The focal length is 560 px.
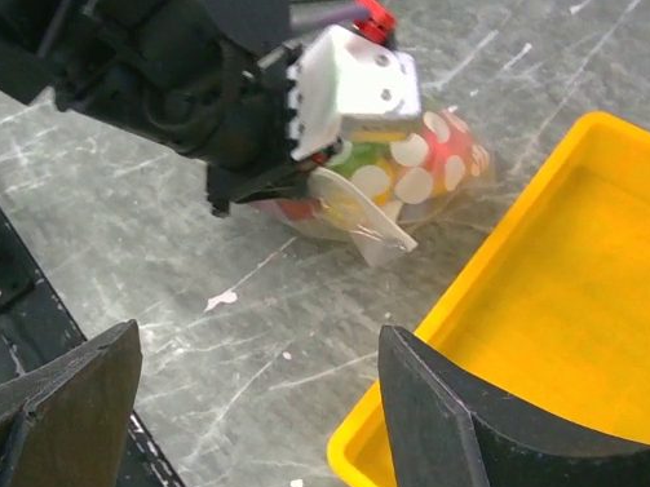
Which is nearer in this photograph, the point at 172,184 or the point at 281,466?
the point at 281,466

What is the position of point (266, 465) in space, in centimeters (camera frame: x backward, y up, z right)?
(-45.1, -18.2, -4.8)

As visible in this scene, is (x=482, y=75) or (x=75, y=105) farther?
(x=482, y=75)

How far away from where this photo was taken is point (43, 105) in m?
0.654

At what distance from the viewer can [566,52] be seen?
611mm

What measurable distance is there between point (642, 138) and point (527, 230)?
11.4cm

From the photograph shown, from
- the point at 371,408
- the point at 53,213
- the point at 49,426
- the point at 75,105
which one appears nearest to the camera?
the point at 49,426

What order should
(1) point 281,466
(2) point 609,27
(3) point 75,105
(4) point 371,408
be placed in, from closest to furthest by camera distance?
(3) point 75,105
(4) point 371,408
(1) point 281,466
(2) point 609,27

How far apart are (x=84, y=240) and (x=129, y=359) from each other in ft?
1.558

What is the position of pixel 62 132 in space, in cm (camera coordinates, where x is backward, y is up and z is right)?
(-63.3, 12.9, -30.6)

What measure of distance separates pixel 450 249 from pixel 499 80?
0.667ft

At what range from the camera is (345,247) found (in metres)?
0.533

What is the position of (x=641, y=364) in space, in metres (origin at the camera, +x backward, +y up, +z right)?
(-0.461, -0.097, 0.251)

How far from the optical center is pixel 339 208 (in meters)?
0.421

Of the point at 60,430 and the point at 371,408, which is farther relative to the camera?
the point at 371,408

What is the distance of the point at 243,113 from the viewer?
1.033 feet

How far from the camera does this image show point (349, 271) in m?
0.521

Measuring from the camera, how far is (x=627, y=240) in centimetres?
50.9

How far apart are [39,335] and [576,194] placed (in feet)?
1.713

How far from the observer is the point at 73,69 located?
0.853 ft

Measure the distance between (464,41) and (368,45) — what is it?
0.382m

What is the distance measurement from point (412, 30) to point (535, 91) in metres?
0.153

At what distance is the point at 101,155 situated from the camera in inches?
24.04
